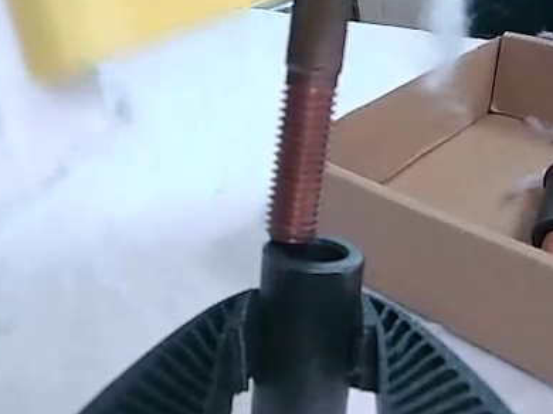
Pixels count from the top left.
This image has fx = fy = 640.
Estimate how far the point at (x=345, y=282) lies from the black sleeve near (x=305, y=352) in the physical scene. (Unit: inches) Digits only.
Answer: 0.6
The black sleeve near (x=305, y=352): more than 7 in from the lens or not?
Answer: no
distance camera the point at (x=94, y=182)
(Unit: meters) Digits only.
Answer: 0.302
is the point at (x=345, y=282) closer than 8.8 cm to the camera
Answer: no
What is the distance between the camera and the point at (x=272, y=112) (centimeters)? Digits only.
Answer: 35.5
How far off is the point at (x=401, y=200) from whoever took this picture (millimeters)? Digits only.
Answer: 191
